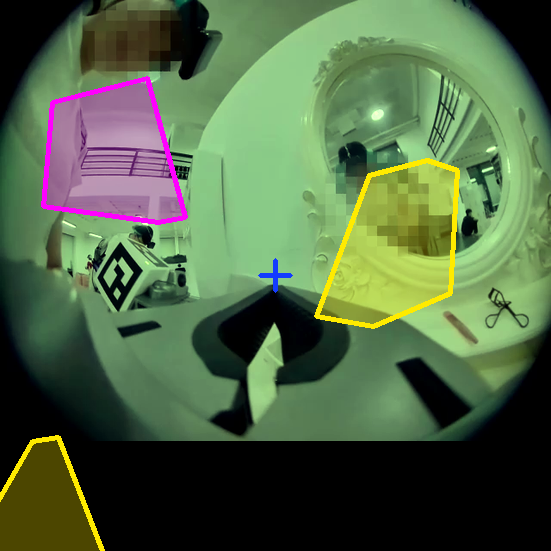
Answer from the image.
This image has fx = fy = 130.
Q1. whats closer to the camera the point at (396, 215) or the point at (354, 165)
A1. point at (396, 215)

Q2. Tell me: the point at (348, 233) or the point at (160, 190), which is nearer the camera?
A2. point at (348, 233)

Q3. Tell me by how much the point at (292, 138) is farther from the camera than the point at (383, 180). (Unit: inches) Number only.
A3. 8.2

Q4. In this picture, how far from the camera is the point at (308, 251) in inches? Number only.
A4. 15.7

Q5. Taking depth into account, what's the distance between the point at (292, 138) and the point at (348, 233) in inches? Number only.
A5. 15.8

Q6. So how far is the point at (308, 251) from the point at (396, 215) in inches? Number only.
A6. 10.3

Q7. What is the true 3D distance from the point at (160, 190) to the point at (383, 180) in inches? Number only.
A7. 138.4

